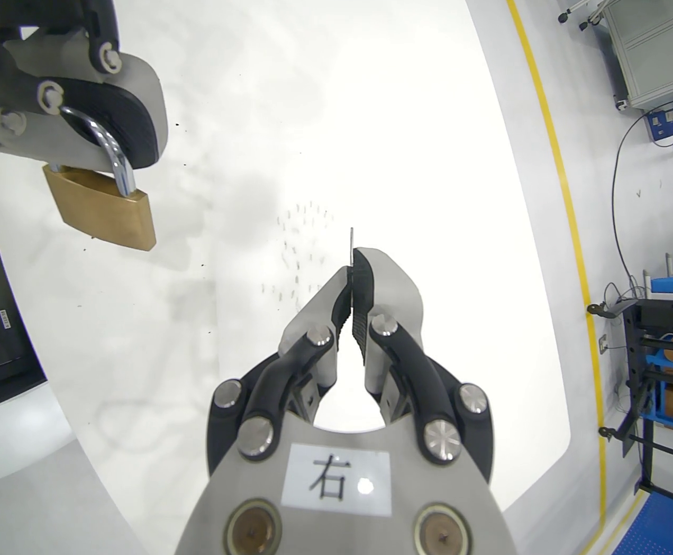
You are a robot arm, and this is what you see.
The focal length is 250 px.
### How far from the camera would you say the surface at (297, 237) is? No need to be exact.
about 25 centimeters

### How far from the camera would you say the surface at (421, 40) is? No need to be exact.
about 30 centimeters

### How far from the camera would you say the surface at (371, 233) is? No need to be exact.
about 28 centimeters

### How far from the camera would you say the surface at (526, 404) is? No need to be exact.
about 37 centimeters

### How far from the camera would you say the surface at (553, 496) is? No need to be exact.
about 155 centimeters

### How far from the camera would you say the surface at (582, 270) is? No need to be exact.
about 162 centimeters

